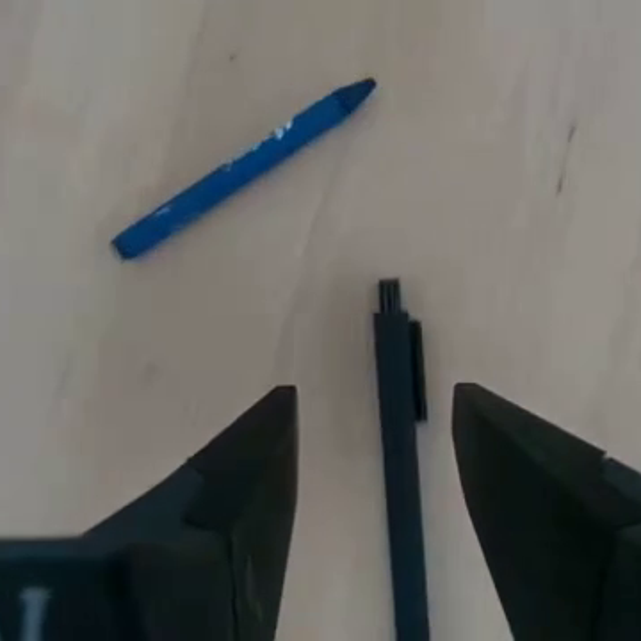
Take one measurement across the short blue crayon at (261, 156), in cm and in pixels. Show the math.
Actual span ≈ 8.9 cm
Opposite edges: (118, 252), (375, 82)
Apparent span = √((375 - 118)² + (252 - 82)²) = 308 px
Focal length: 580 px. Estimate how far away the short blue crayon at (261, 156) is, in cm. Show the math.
Distance = focal length × actual span / apparent span = 580 × 8.9 / 308 = 16.8 cm
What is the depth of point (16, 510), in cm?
17.1
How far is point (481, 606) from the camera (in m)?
0.172
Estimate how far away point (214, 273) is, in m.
0.170
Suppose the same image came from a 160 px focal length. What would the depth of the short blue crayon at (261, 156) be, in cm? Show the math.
Distance = focal length × actual span / apparent span = 160 × 8.9 / 308 = 4.6 cm
